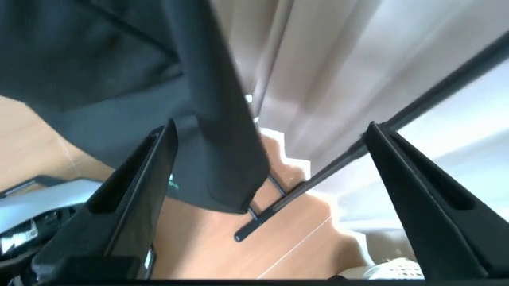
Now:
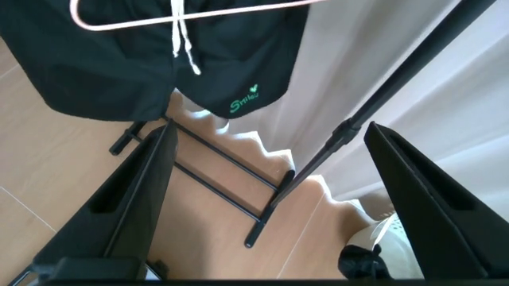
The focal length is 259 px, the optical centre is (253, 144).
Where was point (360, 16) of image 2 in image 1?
[428, 31]
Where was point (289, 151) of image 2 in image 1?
[308, 162]
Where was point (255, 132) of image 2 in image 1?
[282, 134]
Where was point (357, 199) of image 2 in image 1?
[363, 234]
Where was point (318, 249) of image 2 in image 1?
[306, 269]
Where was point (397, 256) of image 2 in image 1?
out of view
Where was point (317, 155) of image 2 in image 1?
[335, 159]
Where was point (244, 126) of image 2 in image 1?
[272, 123]
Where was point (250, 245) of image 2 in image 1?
[240, 239]
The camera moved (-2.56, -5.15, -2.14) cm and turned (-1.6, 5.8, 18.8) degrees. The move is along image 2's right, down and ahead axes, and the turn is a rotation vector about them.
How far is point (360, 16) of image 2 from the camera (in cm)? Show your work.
Same point in image 1: (428, 31)
Lens distortion: small
With the camera's turn undone = (428, 31) rotated by (1.6, -5.8, -18.8) degrees = (351, -16)
Parallax in y = -16 - 16 = -32 px
Pixels from centre = -16 - 144 = -160 px
Depth = (focal length * move down - pixels from centre * move ahead) / parallax = (259 * (-5.15) - (-160) * (-2.14)) / (-32) = (-1333.85 - 342.4) / (-32) = -1676.25 / (-32) = 52.4 cm
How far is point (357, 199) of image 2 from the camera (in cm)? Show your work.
Same point in image 1: (363, 234)
Lens distortion: small
With the camera's turn undone = (363, 234) rotated by (1.6, -5.8, -18.8) degrees = (354, 189)
Parallax in y = 189 - 199 = -10 px
Pixels from centre = 189 - 144 = 45 px
Depth = (focal length * move down - pixels from centre * move ahead) / parallax = (259 * (-5.15) - 45 * (-2.14)) / (-10) = (-1333.85 - (-96.3)) / (-10) = -1237.55 / (-10) = 123.8 cm
